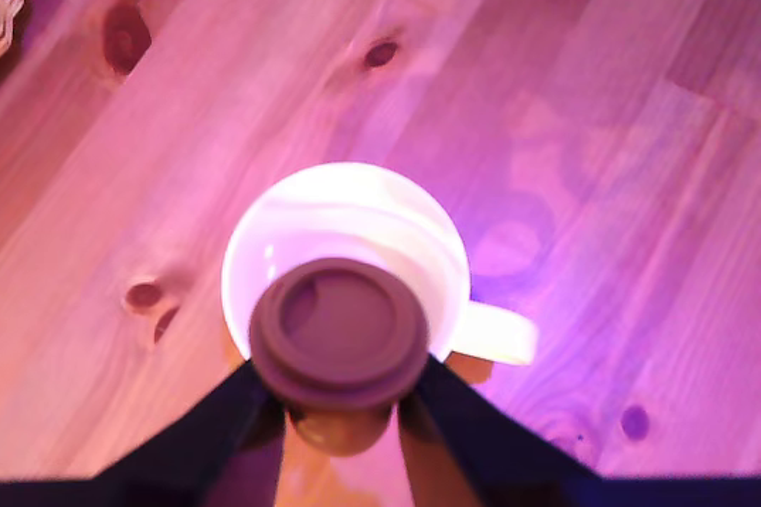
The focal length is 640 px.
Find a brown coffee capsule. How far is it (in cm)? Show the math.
Position in the image: (340, 336)
Edge pixels: (277, 396), (414, 297)
Size in the image = √((414 - 277)² + (396 - 297)²) = 169 px
Physical size ≈ 2.5 cm
Depth = focal length · physical size / size in the image = 640 · 2.5 / 169 = 9.5 cm
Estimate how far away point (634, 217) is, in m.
0.28
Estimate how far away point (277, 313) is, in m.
0.10
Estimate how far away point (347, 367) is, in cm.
9.2
